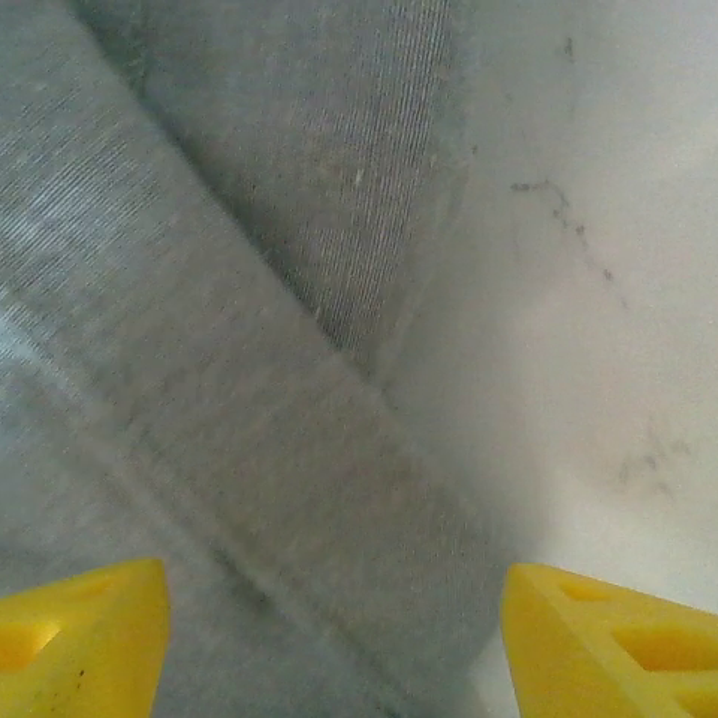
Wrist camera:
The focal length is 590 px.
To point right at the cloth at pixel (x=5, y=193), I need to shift 5.0 centimeters to the left and 5.8 centimeters up.
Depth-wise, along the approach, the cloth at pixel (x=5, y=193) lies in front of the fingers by 2.0 centimeters.
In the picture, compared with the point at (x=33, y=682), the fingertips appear higher.
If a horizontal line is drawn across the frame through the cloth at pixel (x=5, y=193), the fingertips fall below it.
